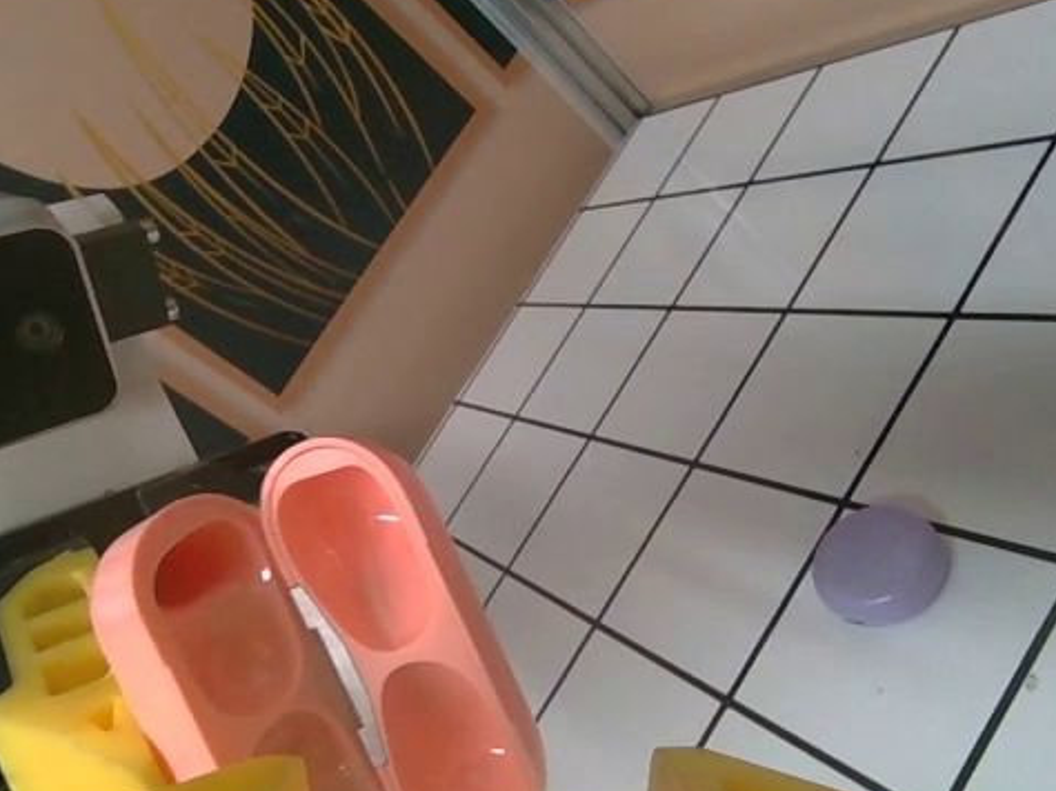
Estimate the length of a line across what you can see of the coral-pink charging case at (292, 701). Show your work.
True size ≈ 4.6 cm
Opposite edges: (167, 761), (483, 612)
Size in pixels = sqrt((483 - 167)^2 + (761 - 612)^2) = 349 px
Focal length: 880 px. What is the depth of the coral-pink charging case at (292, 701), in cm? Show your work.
Distance = focal length * true size / size in pixels = 880 * 4.6 / 349 = 11.6 cm
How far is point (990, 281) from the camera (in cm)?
38.6
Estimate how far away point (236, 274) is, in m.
0.717
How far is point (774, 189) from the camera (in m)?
0.552
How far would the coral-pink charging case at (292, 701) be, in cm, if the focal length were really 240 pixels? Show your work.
Distance = focal length * true size / size in pixels = 240 * 4.6 / 349 = 3.2 cm
